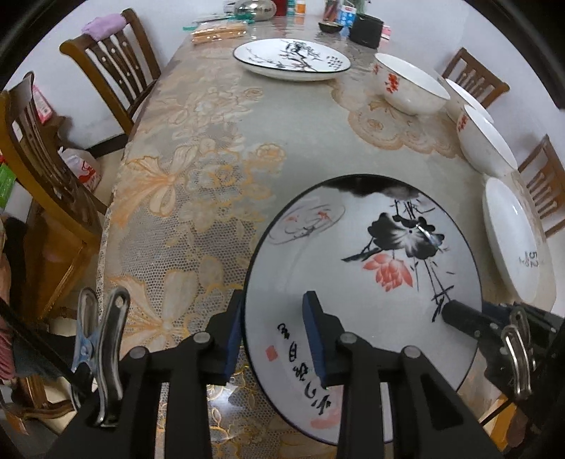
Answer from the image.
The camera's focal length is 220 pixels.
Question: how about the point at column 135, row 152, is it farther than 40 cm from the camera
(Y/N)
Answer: N

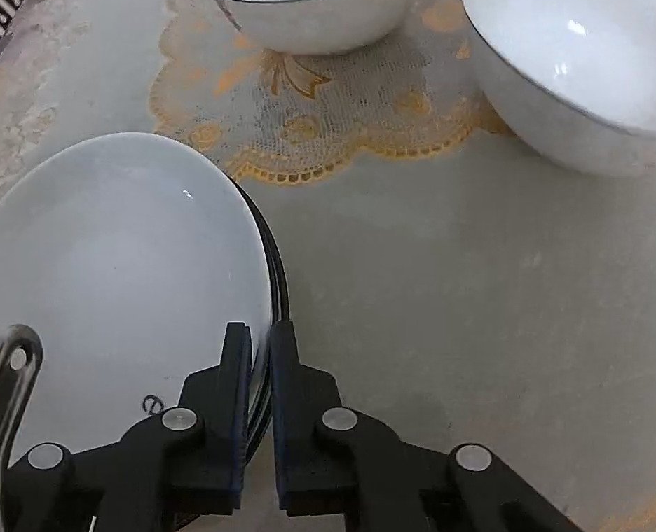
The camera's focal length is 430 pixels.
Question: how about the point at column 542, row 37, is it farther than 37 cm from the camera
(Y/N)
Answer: N

